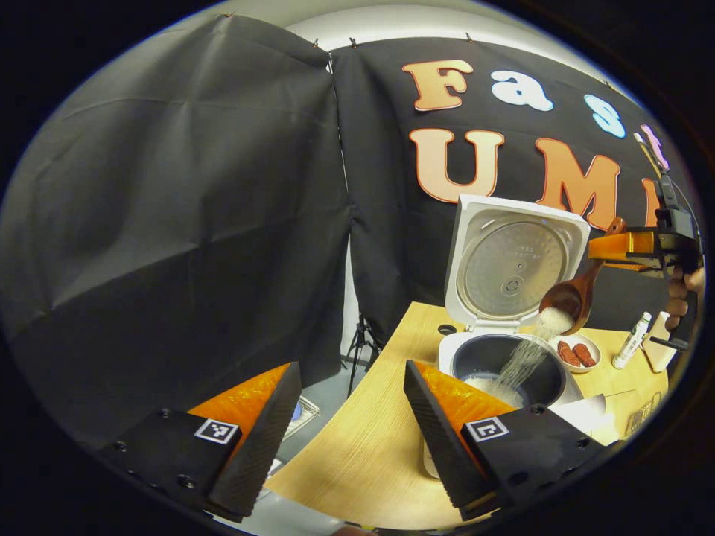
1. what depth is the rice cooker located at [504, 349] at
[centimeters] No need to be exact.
37 cm.
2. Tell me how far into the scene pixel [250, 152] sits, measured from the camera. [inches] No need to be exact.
20 in.
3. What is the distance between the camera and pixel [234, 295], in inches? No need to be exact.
21 in.
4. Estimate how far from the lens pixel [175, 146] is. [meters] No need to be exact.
0.31 m.
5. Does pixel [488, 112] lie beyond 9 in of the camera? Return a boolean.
True
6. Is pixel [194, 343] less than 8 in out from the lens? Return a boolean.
False
